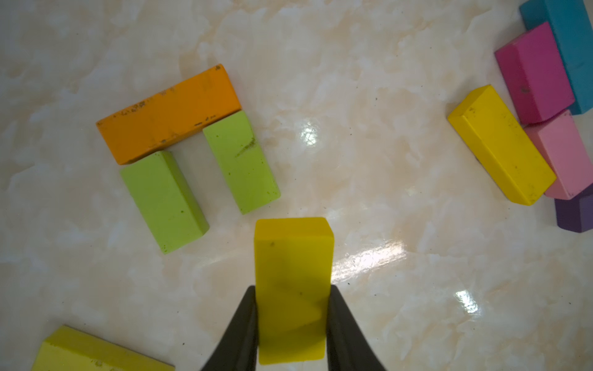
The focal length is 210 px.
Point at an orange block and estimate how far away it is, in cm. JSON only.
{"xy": [170, 116], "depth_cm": 13.3}
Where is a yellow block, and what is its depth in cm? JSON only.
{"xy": [482, 120], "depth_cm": 15.0}
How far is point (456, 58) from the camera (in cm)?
15.9
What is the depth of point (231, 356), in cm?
6.0
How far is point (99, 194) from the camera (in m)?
0.148
